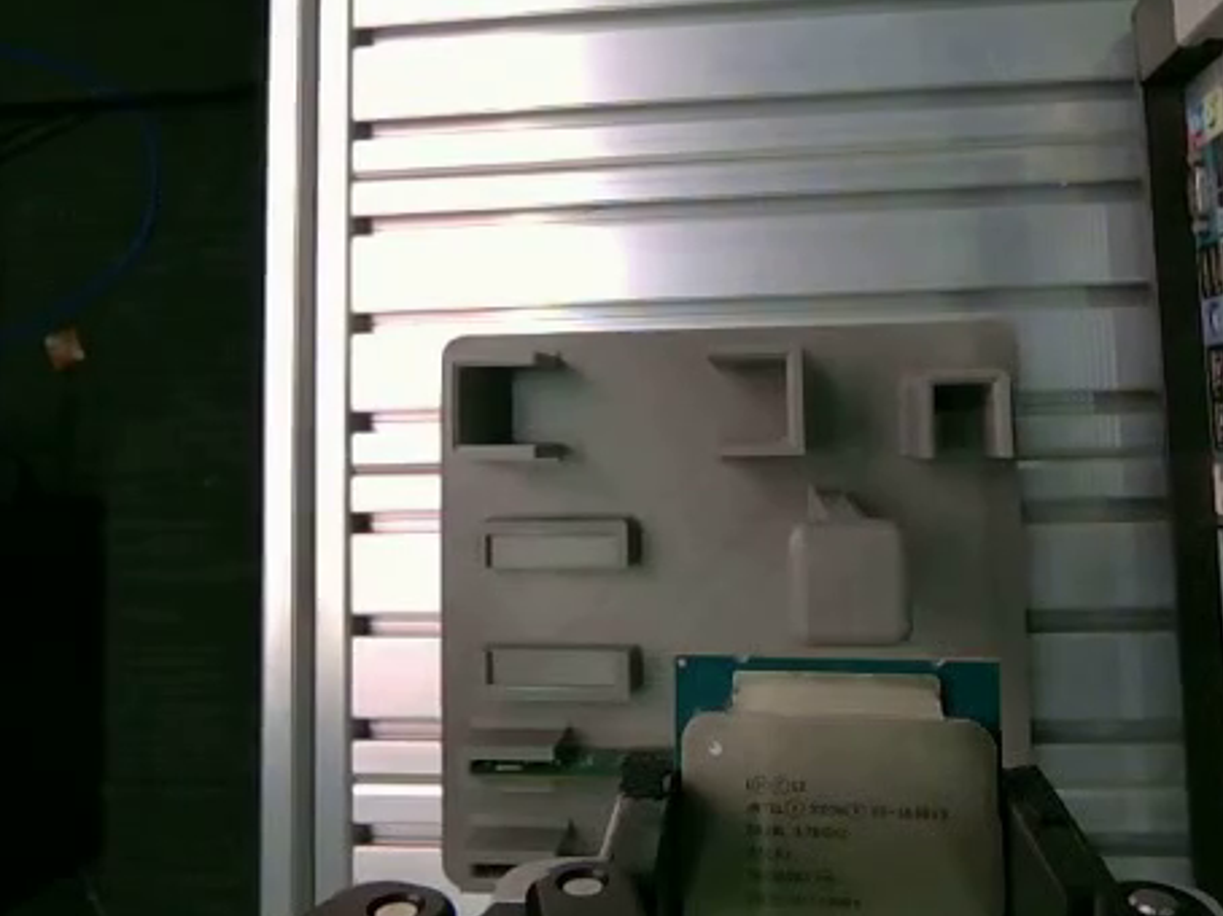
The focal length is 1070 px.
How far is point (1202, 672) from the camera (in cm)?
35.9
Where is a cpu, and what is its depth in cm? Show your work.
Pixel: (841, 814)
Edge pixels: (680, 805), (1000, 805)
Apparent size = 1000 − 680 = 320 px
Actual size ≈ 4.4 cm
Distance from the camera = focal length × actual size / apparent size = 1070 × 4.4 / 320 = 14.7 cm
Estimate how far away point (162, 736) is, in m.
1.363
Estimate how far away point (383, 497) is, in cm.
41.7
